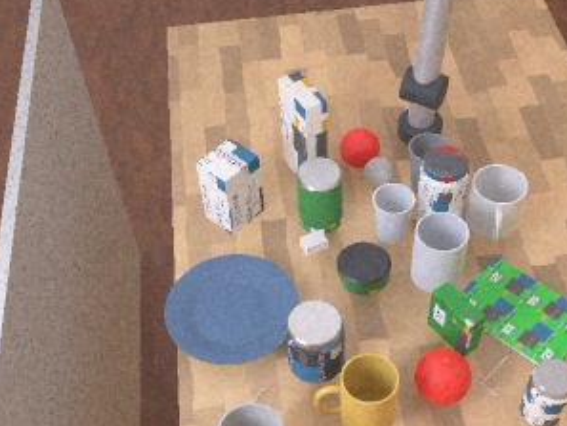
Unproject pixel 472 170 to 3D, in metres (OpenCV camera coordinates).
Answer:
(0.331, -0.073, 1.406)

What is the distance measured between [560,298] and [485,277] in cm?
11.5

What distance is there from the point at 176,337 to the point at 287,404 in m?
0.20

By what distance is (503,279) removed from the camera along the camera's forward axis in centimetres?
123.0

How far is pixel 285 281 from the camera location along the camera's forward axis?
124.4 centimetres

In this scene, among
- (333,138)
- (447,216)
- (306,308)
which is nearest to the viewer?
(306,308)

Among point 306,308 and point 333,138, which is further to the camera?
point 333,138

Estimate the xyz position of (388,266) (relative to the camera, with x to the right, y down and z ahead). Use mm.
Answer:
(163, 83, 1232)

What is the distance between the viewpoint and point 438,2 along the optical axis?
127.3 cm

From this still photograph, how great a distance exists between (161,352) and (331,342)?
1071mm

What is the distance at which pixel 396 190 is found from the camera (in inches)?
50.56

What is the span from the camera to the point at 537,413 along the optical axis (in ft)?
3.42

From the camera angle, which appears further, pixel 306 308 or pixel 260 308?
pixel 260 308

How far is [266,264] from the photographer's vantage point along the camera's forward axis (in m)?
1.27

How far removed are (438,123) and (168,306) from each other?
0.58 meters

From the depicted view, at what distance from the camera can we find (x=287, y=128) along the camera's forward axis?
4.487 ft

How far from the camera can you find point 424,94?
1.37m
